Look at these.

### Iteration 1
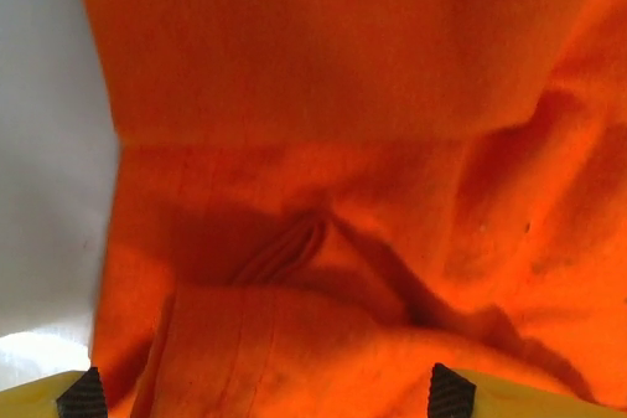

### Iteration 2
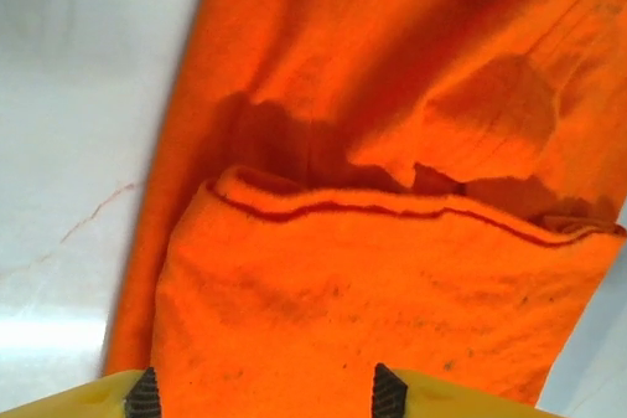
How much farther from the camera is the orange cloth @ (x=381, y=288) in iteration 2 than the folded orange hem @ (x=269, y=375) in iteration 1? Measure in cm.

11.8cm

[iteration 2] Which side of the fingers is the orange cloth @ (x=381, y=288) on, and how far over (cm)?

5.2cm right

